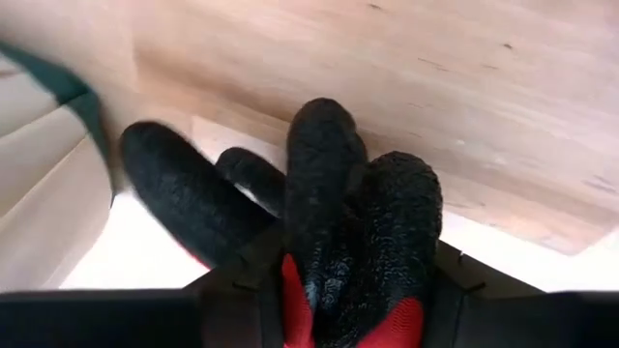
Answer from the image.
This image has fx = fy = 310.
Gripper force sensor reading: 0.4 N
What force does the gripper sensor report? The gripper sensor reports a force of 0.4 N.
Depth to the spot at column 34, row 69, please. around 127 mm
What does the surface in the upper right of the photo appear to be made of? Light-coloured wood
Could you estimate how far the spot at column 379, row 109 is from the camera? around 112 mm
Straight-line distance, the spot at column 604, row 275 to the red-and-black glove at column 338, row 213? around 130 mm
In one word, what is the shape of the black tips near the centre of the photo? Rounded
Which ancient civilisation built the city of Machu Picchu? Machu Picchu was built by the Inca civilisation.
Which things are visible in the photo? The photo shows black and red gloved fingers, a light wooden surface, a pale item with a dark green edge, and dark gripper parts along the bottom.
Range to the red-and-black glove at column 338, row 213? around 76 mm
